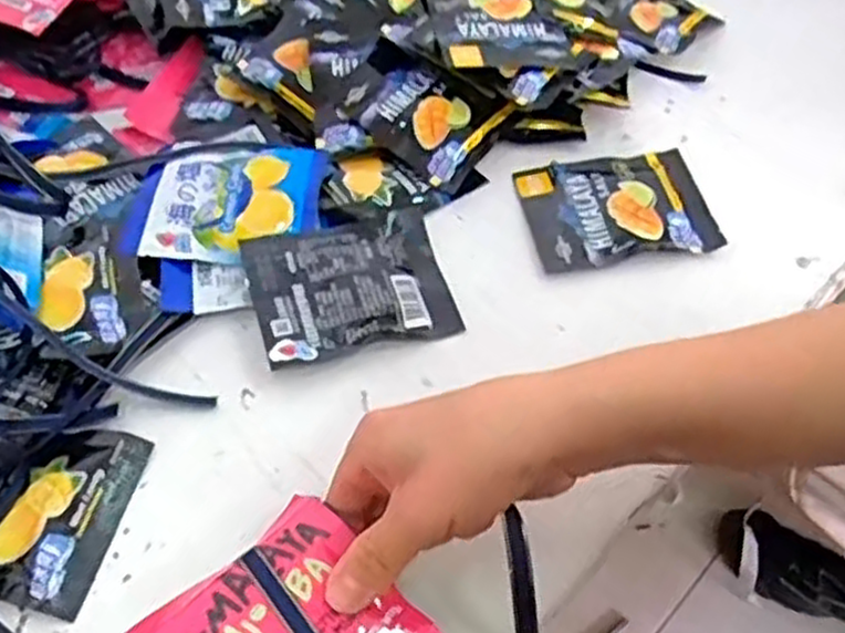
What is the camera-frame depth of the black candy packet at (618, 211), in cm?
49.2
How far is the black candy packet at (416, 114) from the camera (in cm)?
52.1
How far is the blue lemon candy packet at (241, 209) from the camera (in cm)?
48.2
